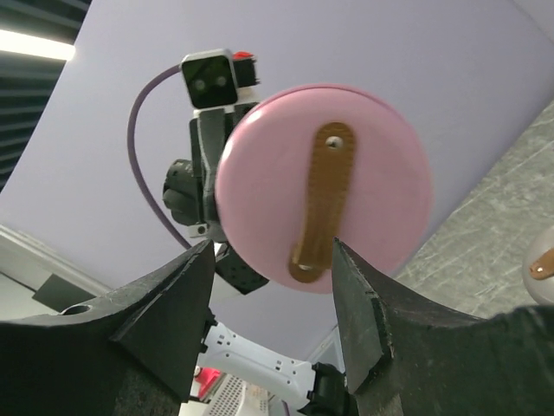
Q: Let's figure out how wide the brown leather strap at (335, 140) is. (Unit: centimetres) Just the number.
A: 1.7
Q: How big is the brown leather strap at (335, 140) along its longest side, in centimetres? Just the number.
A: 8.0
